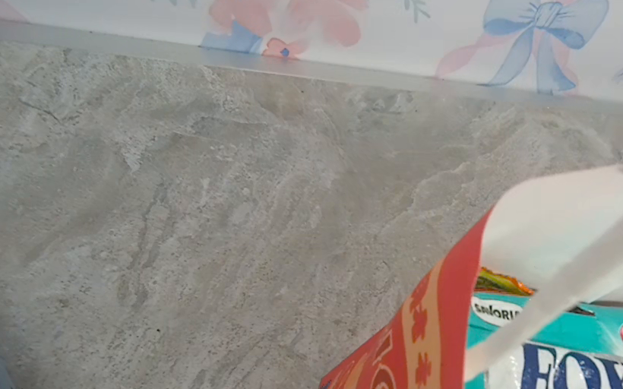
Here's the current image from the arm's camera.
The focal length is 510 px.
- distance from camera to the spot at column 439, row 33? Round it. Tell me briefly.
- Maybe 55 cm.
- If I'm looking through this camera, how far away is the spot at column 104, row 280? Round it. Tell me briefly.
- Looks like 39 cm.
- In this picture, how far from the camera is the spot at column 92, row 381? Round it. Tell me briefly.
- Depth: 35 cm.
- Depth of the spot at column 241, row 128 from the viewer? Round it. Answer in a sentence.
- It's about 48 cm away.
